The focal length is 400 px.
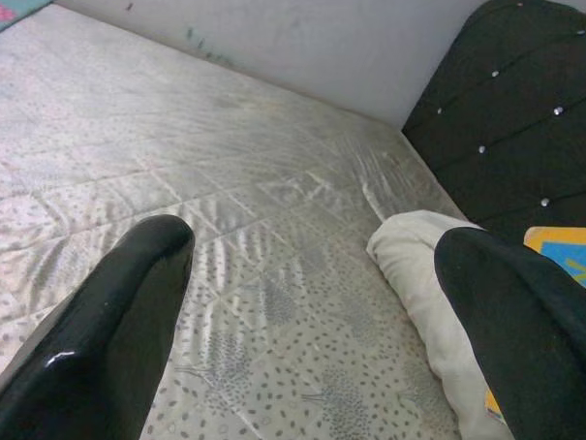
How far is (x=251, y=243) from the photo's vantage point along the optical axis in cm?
69.2

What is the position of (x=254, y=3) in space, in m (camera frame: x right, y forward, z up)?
(-0.126, 1.251, 0.704)

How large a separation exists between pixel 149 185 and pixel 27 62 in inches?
18.14

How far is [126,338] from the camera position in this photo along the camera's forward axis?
2.58 inches

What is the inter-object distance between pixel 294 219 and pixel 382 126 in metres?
0.851

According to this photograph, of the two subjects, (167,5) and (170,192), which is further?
(167,5)

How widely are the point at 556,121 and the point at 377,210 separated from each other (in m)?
0.499

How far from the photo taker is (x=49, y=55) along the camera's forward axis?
36.07 inches

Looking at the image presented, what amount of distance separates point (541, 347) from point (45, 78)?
101.5 cm

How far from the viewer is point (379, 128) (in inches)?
57.98

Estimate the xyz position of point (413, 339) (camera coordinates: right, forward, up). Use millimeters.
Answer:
(207, 674, -206)

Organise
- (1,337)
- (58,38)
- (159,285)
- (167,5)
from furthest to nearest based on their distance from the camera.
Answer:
(167,5) → (58,38) → (1,337) → (159,285)

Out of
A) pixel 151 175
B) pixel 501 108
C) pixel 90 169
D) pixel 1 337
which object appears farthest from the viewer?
pixel 501 108

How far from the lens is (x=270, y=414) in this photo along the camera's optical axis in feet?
1.535

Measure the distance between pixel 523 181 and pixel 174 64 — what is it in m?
1.049

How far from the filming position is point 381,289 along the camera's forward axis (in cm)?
74.7

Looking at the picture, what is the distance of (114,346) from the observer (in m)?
0.061

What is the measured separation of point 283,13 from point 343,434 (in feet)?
4.083

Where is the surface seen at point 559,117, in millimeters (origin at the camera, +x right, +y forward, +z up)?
(663, 960, 255)

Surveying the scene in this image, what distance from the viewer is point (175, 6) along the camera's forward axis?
1226mm

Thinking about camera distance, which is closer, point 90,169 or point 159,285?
point 159,285

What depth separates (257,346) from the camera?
0.534m

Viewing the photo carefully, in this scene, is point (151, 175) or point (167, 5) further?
point (167, 5)
